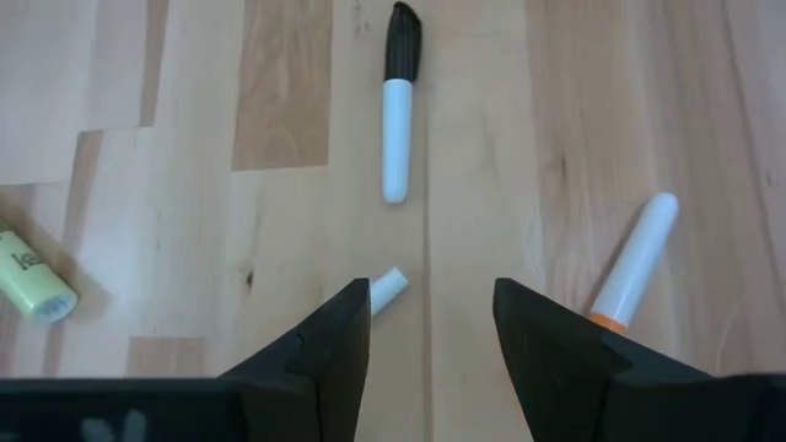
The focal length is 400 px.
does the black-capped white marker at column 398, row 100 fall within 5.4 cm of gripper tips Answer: No.
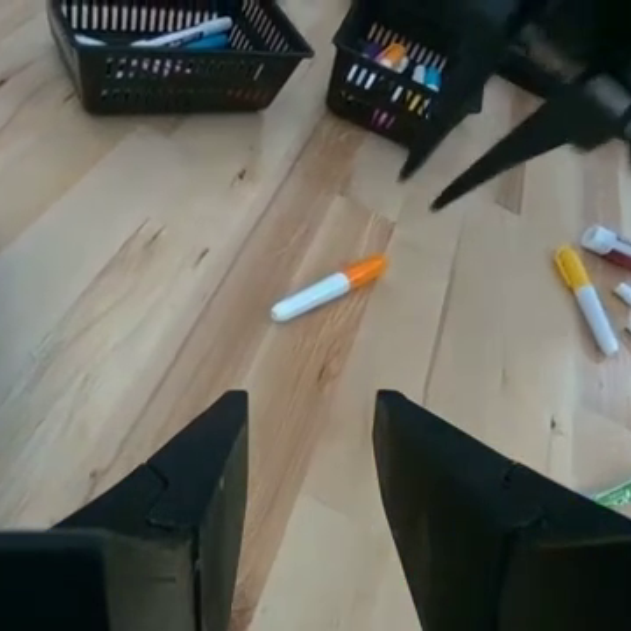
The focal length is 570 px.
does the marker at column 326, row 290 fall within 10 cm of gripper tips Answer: No.
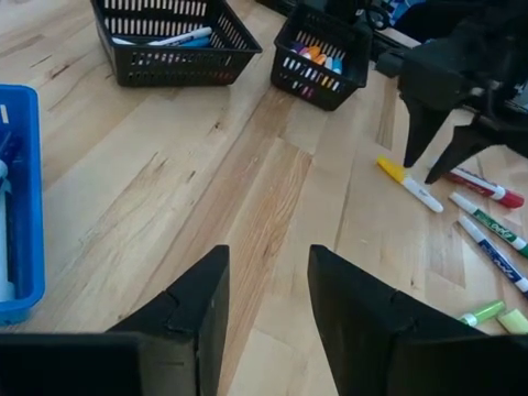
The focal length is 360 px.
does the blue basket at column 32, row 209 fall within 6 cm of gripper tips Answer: No.
